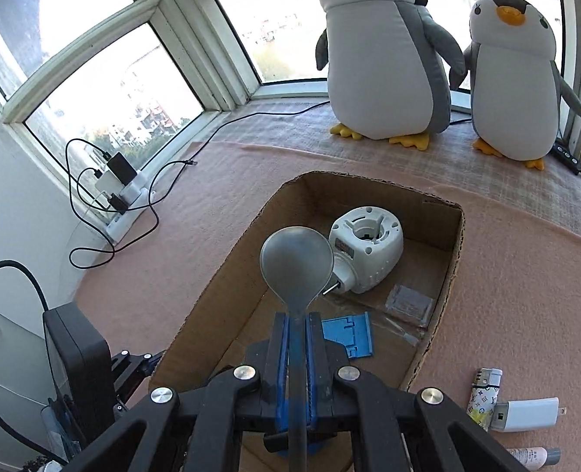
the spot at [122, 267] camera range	40.6 cm
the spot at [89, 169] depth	41.9 cm
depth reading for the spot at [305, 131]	43.2 cm
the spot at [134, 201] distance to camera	47.2 cm
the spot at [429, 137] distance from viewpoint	32.1 cm
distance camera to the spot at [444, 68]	25.6 cm
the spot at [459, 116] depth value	32.4 cm
